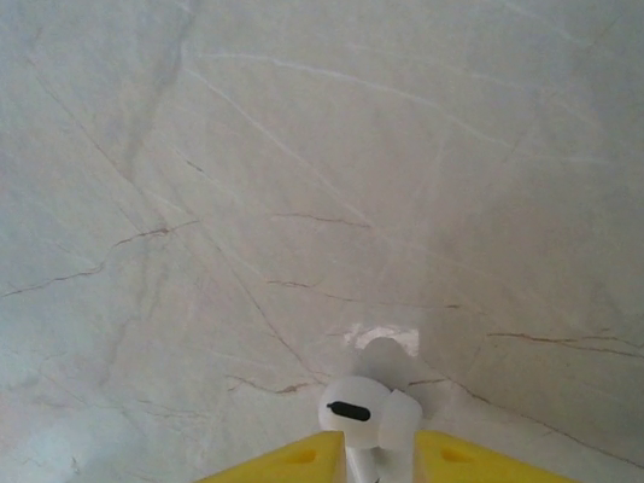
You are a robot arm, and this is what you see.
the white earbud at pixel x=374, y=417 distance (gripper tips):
12 millimeters
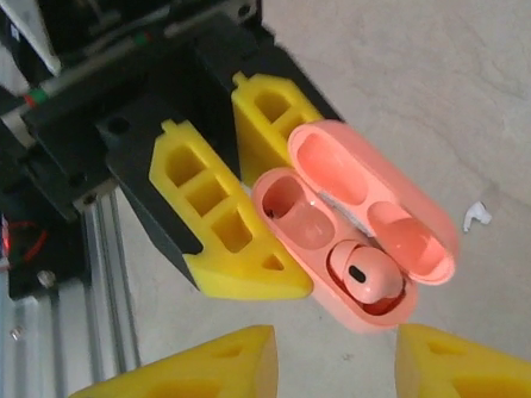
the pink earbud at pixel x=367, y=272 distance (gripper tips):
36 millimeters
